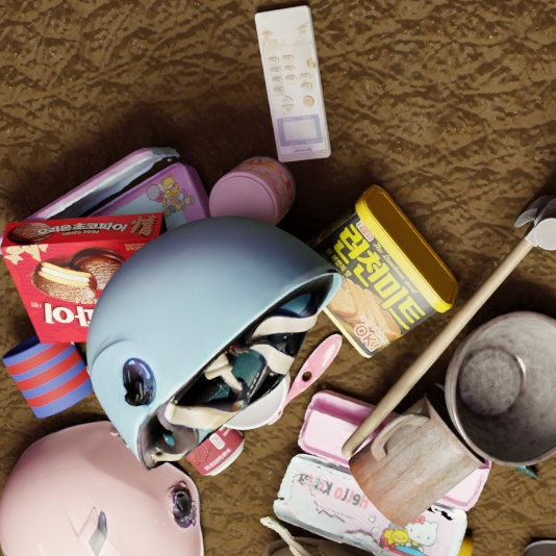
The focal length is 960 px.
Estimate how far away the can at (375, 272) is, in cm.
91.5
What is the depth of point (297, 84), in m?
0.881
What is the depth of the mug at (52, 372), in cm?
105.4
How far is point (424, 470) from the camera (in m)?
0.874
